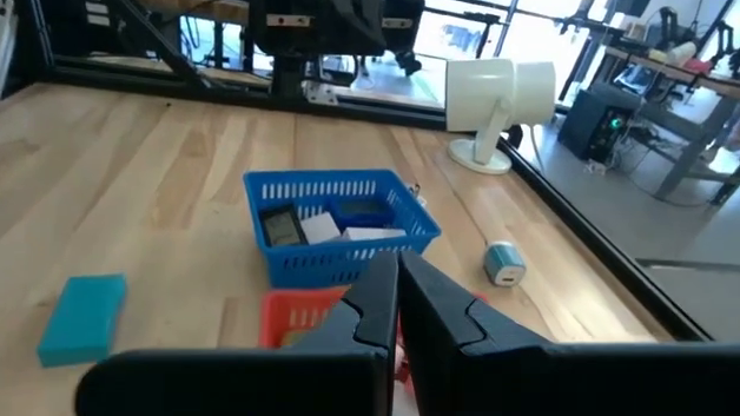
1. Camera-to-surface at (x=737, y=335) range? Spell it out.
one hundred seventy-four centimetres
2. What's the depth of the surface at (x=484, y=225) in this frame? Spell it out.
forty-six centimetres
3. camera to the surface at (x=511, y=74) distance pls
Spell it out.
fifty-three centimetres
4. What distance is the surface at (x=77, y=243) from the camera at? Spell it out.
thirty-one centimetres
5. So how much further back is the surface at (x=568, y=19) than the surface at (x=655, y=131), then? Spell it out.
forty-eight centimetres
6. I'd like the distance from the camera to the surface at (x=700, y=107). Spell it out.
two hundred eighty-two centimetres
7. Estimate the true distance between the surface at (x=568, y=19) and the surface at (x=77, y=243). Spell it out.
four hundred thirty-one centimetres
